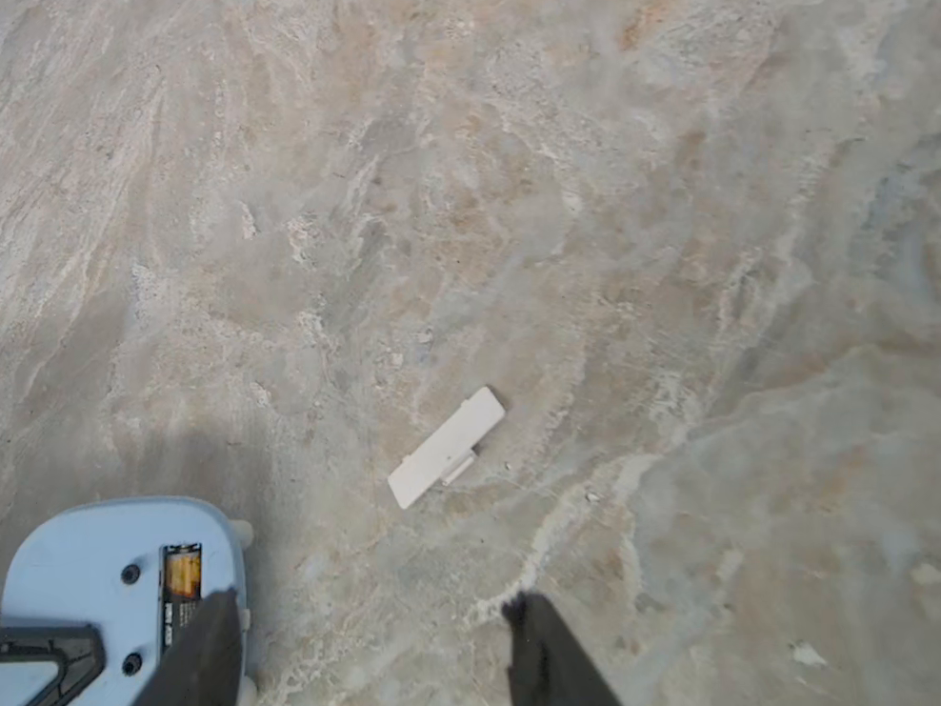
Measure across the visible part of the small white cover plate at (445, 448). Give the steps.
Physical size ≈ 5.9 cm
Opposite edges: (396, 500), (500, 400)
Apparent size = √((500 − 396)² + (500 − 400)²) = 144 px
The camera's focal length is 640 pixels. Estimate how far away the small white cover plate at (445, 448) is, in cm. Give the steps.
Distance from the camera = focal length × physical size ÷ apparent size = 640 × 5.9 ÷ 144 = 26.2 cm
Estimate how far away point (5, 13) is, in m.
0.565
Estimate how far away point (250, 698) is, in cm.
27.3
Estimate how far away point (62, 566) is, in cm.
24.8
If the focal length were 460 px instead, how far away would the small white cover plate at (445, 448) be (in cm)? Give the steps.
Distance from the camera = focal length × physical size ÷ apparent size = 460 × 5.9 ÷ 144 = 18.8 cm
